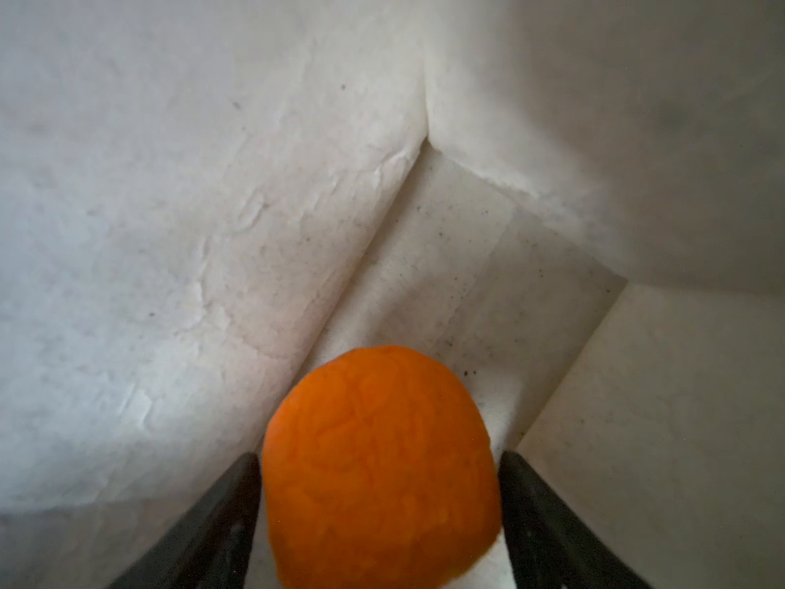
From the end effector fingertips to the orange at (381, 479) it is 25 mm.
